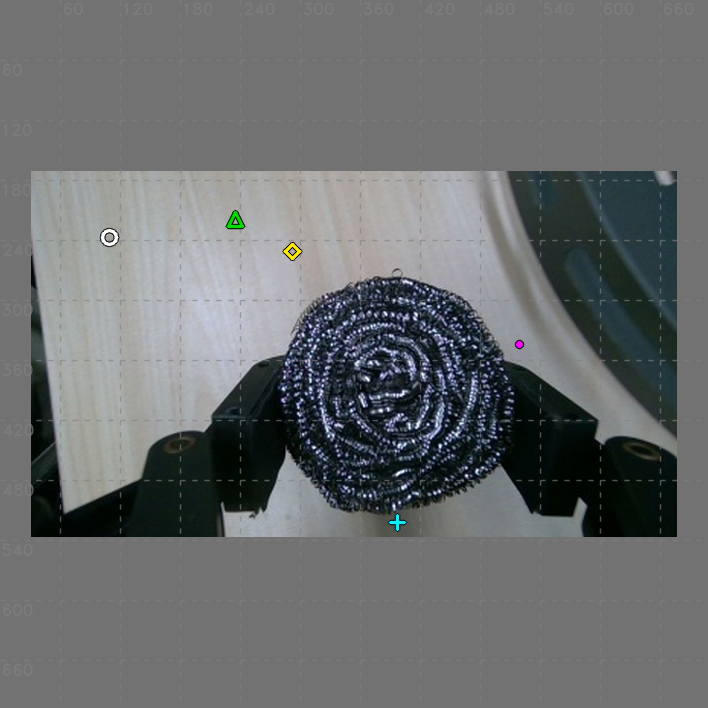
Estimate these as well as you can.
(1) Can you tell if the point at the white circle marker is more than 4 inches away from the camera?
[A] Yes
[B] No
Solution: A
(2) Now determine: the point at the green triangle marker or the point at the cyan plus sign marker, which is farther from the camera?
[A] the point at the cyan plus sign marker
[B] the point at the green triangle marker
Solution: B
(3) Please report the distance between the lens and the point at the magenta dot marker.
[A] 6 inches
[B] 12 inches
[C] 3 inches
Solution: A
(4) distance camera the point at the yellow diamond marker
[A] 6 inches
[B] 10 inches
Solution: A
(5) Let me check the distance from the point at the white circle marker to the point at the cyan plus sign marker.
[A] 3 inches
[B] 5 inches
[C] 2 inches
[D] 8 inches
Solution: D
